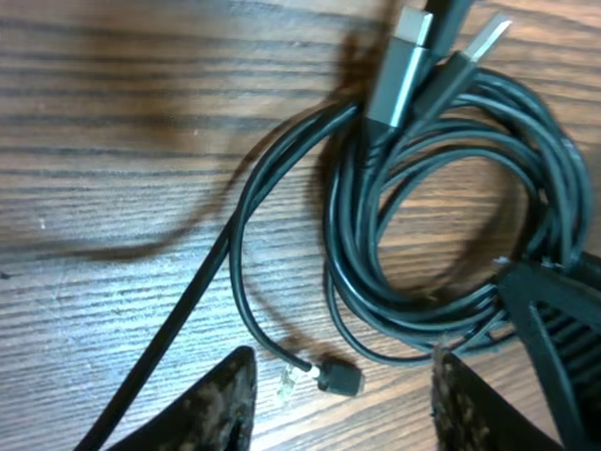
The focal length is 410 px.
the small plug at <339, 380> depth along approach from the gripper tips: 57mm
Own-frame vertical TCP shift toward the small plug at <339, 380>: down
